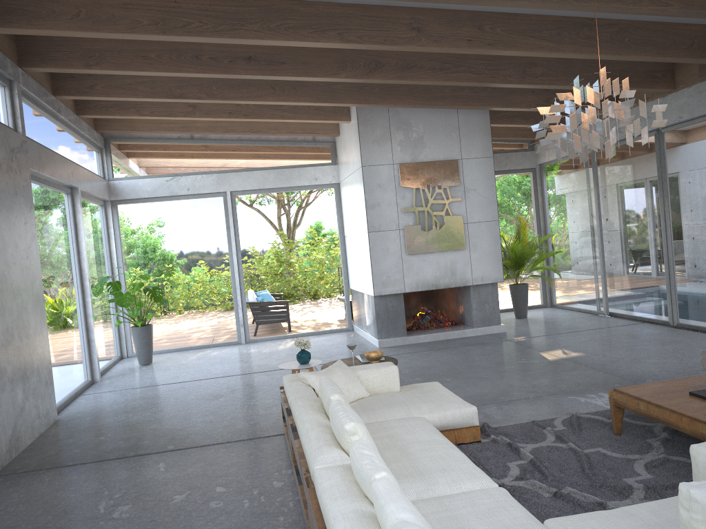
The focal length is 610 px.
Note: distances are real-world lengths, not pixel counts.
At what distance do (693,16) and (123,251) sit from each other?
28.8ft

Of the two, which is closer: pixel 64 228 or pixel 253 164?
pixel 64 228

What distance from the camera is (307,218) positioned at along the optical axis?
11.0 m

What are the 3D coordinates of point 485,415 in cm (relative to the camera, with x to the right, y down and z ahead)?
(113, 129, 521)

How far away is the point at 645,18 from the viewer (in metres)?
6.36

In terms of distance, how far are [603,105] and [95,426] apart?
5390 millimetres

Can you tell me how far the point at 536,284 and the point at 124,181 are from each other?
25.4 feet

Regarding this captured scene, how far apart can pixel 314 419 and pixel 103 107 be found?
6.83 meters

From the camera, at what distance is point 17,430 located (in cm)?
541

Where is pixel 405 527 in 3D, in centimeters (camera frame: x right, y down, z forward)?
(17, 84, 195)

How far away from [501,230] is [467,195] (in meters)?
2.65

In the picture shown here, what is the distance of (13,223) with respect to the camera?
5809mm

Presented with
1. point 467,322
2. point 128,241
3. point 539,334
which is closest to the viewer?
point 539,334

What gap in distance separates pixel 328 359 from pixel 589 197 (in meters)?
5.16

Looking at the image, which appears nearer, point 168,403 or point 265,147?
point 168,403

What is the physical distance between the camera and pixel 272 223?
10852 millimetres

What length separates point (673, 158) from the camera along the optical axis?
8222mm

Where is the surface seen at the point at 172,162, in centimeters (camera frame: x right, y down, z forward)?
(-310, -176, 1053)

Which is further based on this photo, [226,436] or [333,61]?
[333,61]

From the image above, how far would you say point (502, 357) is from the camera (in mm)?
7543

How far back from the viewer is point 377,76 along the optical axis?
7.13 m

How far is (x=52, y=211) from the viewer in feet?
24.5

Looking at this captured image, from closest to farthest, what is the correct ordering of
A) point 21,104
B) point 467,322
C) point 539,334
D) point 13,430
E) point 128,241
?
point 13,430, point 21,104, point 539,334, point 467,322, point 128,241
